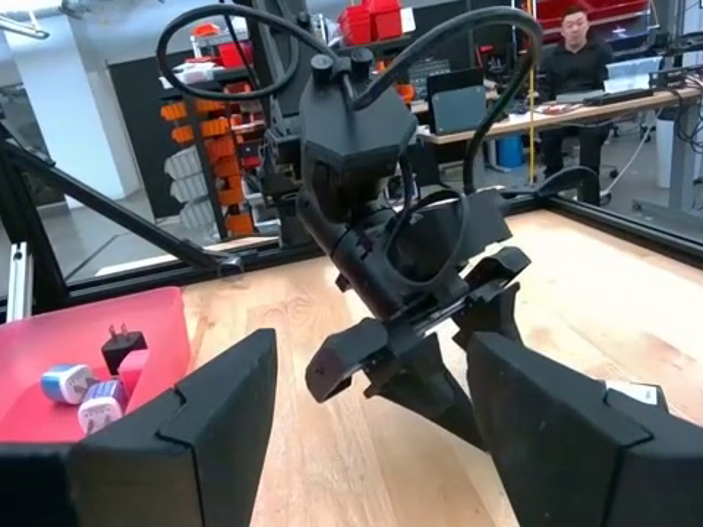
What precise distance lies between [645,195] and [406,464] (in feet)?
10.917

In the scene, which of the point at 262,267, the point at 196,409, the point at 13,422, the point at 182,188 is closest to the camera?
the point at 196,409

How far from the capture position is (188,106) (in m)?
2.388

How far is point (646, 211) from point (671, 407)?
298.0 centimetres

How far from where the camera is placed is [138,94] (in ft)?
11.973

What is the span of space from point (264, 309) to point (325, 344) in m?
0.306

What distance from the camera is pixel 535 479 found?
79 mm

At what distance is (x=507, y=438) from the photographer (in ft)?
0.286

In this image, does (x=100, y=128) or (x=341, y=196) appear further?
(x=100, y=128)

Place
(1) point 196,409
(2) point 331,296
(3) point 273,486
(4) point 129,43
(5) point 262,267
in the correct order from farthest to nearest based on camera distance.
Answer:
(4) point 129,43, (5) point 262,267, (2) point 331,296, (3) point 273,486, (1) point 196,409

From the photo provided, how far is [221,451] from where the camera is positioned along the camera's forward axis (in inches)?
2.62

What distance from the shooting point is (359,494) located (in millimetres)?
274

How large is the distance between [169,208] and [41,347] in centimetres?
377.7

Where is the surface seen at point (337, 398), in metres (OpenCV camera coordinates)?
(-0.011, 0.104, 0.362)

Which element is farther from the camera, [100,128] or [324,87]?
[100,128]

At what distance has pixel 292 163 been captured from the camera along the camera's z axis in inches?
12.80

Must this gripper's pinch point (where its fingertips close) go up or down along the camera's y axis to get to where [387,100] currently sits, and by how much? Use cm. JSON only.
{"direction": "up", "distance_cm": 10.9}

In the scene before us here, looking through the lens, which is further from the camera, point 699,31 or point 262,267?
point 699,31

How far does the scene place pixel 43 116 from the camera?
420.2cm

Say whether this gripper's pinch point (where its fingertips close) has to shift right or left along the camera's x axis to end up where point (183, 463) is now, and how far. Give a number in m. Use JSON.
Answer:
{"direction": "left", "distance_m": 0.024}

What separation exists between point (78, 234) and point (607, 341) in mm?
4058

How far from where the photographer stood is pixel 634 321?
395 mm

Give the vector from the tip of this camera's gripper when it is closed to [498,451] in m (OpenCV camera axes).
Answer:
(0.024, 0.017, -0.018)

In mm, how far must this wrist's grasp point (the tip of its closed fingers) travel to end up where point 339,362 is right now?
133

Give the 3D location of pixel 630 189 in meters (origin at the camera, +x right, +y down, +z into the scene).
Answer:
(1.831, -0.487, 3.211)

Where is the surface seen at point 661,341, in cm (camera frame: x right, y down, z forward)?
(22.9, 5.8, 36.2)

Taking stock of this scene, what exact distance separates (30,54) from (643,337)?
5175 mm
